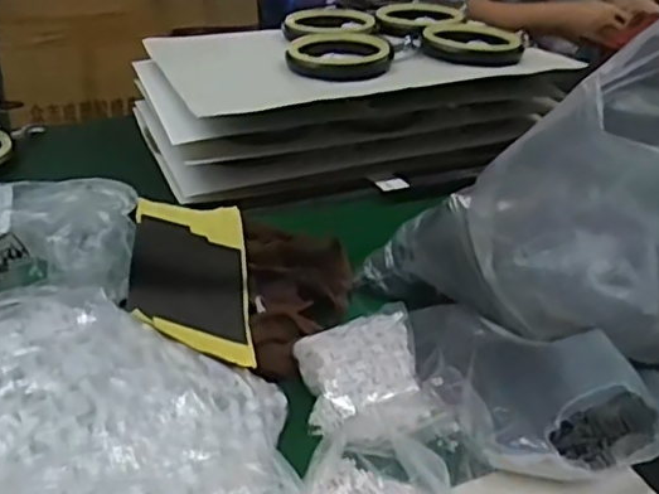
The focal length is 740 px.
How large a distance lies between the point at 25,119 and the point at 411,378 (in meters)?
2.265

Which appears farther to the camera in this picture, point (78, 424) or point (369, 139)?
point (369, 139)

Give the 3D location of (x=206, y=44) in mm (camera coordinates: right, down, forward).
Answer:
(-158, -259, 941)

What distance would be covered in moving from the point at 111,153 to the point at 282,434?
136.6 cm

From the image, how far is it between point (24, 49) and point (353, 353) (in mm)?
2218

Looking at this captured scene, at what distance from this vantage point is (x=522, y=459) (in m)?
0.441

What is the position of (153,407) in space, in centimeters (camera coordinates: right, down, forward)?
(-10.7, 9.8, 44.5)

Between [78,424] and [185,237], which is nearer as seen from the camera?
[78,424]

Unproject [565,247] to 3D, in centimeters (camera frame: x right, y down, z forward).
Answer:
(16.1, 0.0, 50.8)

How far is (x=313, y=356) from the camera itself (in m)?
0.576

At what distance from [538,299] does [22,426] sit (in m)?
0.351

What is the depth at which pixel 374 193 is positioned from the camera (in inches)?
34.65

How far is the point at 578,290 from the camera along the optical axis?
0.499 m

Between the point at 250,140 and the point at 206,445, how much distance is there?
18.23 inches

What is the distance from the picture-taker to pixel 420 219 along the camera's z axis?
675 mm

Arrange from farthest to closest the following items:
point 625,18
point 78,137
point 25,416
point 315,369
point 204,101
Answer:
1. point 78,137
2. point 625,18
3. point 204,101
4. point 315,369
5. point 25,416

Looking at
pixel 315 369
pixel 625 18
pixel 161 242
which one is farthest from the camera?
pixel 625 18

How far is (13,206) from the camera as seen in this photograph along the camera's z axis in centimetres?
62.0

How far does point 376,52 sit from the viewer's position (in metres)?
0.926

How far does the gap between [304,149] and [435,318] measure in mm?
343

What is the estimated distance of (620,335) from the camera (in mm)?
539

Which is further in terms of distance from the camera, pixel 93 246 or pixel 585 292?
pixel 93 246

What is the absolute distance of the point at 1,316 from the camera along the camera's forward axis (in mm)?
480
